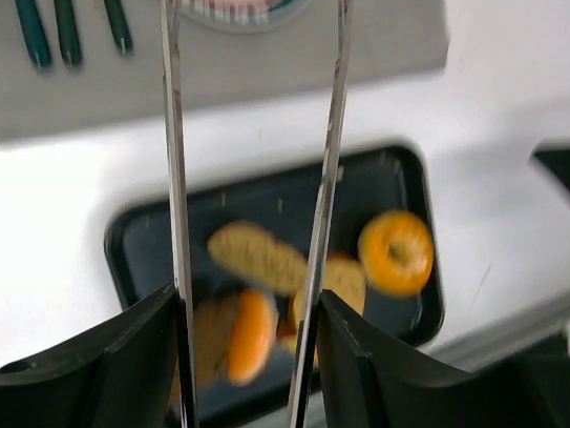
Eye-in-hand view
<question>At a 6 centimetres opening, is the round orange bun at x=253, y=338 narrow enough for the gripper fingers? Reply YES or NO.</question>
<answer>YES</answer>
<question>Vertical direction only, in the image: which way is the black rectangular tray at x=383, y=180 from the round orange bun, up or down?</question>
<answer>up</answer>
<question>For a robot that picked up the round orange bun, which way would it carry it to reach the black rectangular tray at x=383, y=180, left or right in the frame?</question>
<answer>right</answer>
